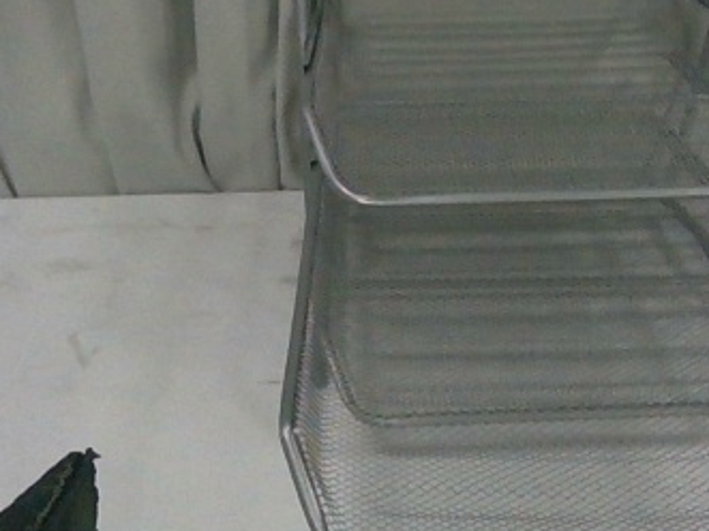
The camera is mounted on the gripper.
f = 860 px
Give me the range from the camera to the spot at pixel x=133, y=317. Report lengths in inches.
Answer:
About 23.0 inches.
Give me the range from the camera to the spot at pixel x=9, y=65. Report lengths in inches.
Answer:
About 25.9 inches.
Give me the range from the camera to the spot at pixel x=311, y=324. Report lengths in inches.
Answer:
About 14.6 inches.
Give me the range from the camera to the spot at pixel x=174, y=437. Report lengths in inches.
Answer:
About 19.2 inches.
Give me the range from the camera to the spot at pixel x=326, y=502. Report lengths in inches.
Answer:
About 12.5 inches.
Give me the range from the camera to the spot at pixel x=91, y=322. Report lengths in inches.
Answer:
About 22.9 inches.
